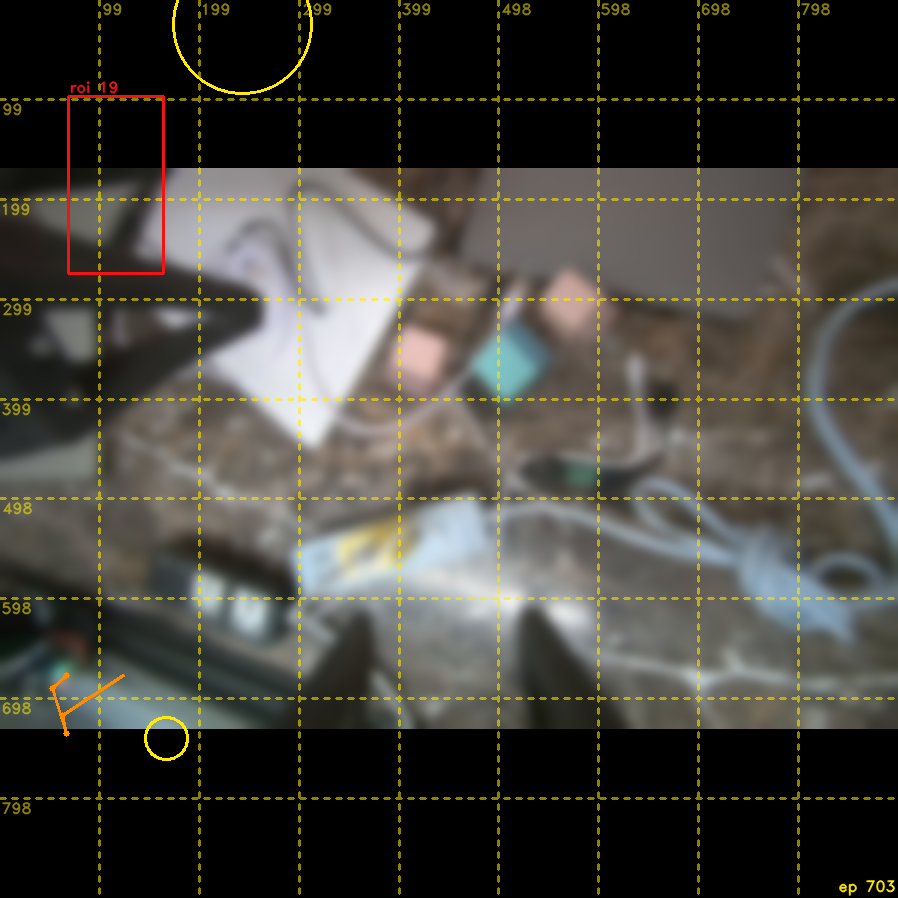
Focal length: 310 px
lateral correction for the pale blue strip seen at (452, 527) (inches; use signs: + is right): +0.1
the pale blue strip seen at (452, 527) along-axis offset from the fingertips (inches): 5.1
